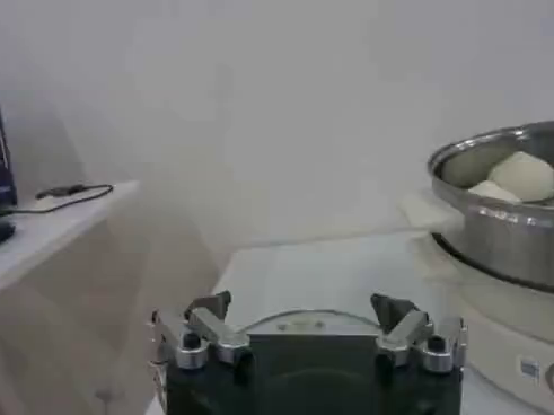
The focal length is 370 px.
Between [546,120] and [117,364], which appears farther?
[117,364]

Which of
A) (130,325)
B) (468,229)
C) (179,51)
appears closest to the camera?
(468,229)

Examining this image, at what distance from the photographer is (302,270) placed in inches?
27.44

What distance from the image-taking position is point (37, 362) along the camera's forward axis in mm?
1171

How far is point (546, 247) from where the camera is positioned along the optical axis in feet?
0.902

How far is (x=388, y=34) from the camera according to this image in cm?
63.2

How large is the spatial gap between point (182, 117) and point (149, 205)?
228 mm

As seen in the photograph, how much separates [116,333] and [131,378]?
166 mm

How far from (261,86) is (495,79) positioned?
413 millimetres

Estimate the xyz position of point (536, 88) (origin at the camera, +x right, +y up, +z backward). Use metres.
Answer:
(0.433, 0.198, -0.605)

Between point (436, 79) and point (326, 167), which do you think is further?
point (326, 167)

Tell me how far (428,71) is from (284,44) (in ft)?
0.849

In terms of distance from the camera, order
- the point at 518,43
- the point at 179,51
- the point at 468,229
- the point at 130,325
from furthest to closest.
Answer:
the point at 130,325
the point at 179,51
the point at 518,43
the point at 468,229

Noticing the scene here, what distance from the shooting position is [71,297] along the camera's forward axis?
3.389 feet

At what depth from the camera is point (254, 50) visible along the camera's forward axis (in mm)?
693

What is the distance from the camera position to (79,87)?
0.800 m

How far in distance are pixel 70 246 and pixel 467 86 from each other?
97.4cm

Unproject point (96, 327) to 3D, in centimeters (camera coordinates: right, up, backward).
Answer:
(-51.0, -34.0, -105.9)

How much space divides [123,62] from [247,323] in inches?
22.51

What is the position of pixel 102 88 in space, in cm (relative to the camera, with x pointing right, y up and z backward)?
(-36.8, 25.1, -79.0)

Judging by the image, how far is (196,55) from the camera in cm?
72.1

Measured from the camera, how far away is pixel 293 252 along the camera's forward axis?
77.2 cm
